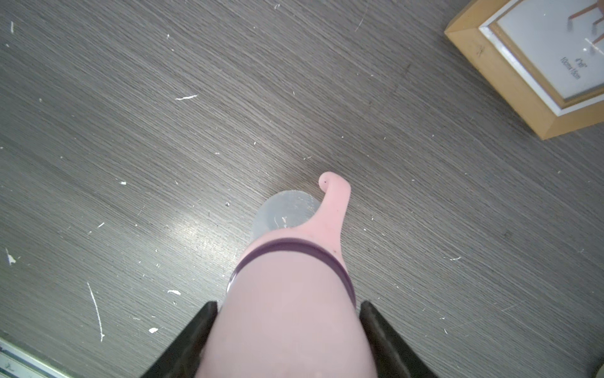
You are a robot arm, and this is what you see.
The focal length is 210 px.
Prompt: Is the separation between the spot at pixel [191, 25] and the camera under 18 in? (yes/no)
Response: Yes

Prompt: The spot at pixel [97, 302] vs the spot at pixel [457, 90]: is the first one nearer the camera? (yes/no)
Response: No

Prompt: Please report the distance between the lens and the spot at pixel [414, 251]. In inches, please. Number only.
Response: 9.5

Prompt: Which is the more faraway one, the spot at pixel [134, 227] or the spot at pixel [393, 84]?
Response: spot at pixel [134, 227]

Prompt: Is the spot at pixel [56, 183] at less than 4 in from the camera? (yes/no)
Response: No

Prompt: The spot at pixel [191, 25] from the spot at pixel [97, 302], distance? In inches, please. Number only.
Response: 12.8

Prompt: Based on this photo, what's the distance between the spot at pixel [393, 84] and the spot at pixel [457, 90]? In inches, please. Number only.
Response: 2.6

